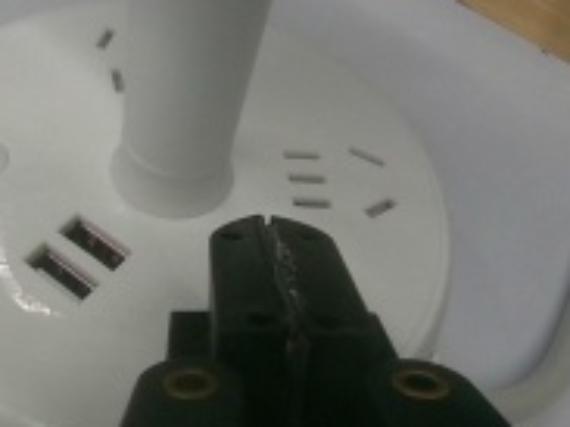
Operator: So how far away from us is the stem at (204, 29) in this picture?
A. 4.8 centimetres
B. 1.1 centimetres
C. 10.0 centimetres
D. 2.3 centimetres
Robot: C.
Operator: Check which of the spot at pixel (38, 247) and the spot at pixel (437, 160) is farther from the camera.
A. the spot at pixel (38, 247)
B. the spot at pixel (437, 160)
Robot: B.
Operator: Can you tell me whether the spot at pixel (51, 419) or the spot at pixel (14, 138) is closer to the camera?
A. the spot at pixel (51, 419)
B. the spot at pixel (14, 138)
Robot: A.
Operator: please estimate depth for the spot at pixel (101, 48)
A. 15.3 centimetres
B. 50.5 centimetres
C. 27.8 centimetres
D. 8.4 centimetres
Robot: A.
Operator: Tell me how far into the scene the spot at pixel (518, 194) sits, measured from the camera.
A. 35.4 centimetres
B. 62.1 centimetres
C. 20.2 centimetres
Robot: C.
